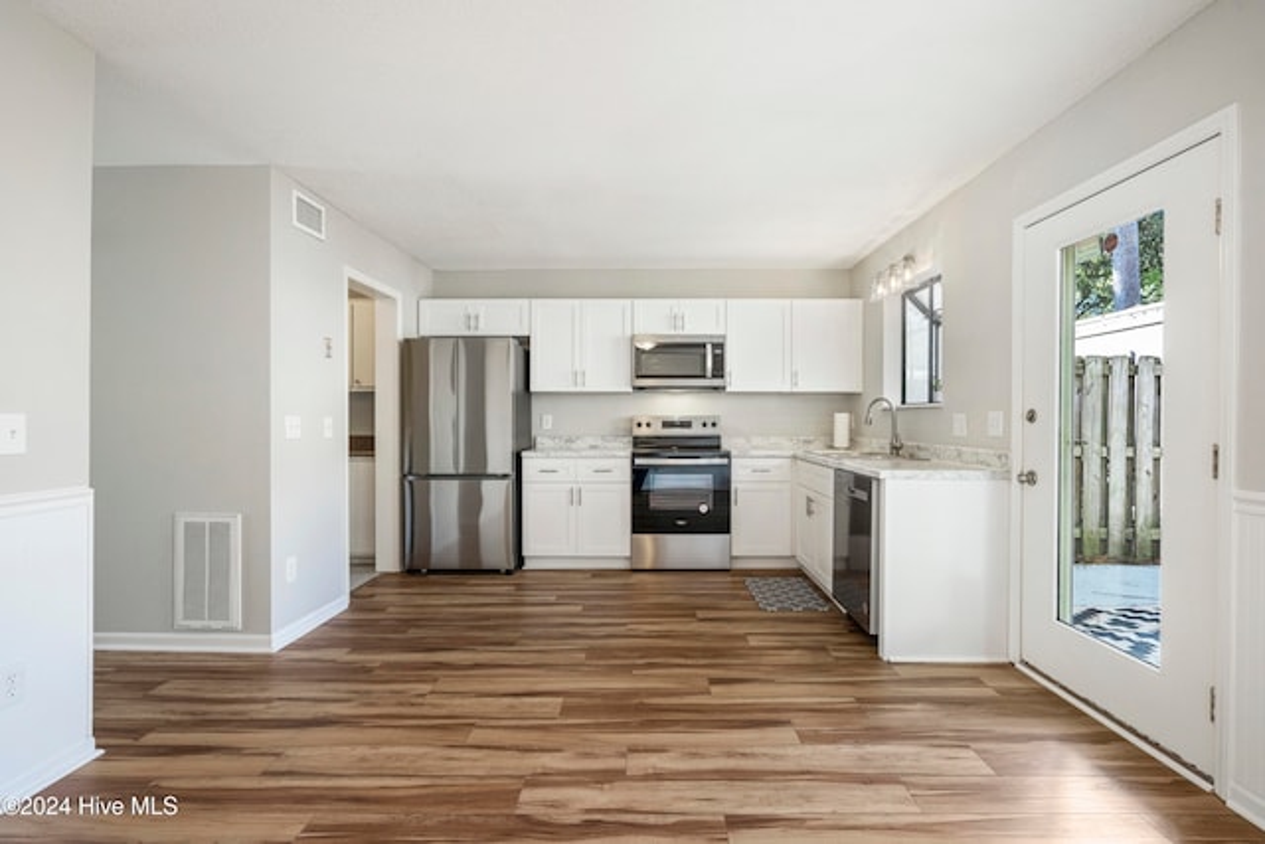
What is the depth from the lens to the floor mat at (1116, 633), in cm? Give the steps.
Edges: (1071, 624), (1160, 624)
Real size across the view ≈ 32.4 cm
Size in pixels = 1160 − 1071 = 89 px
Focal length ≈ 660 px
Depth = focal length × real size / size in pixels = 660 × 32.4 / 89 = 240.3 cm
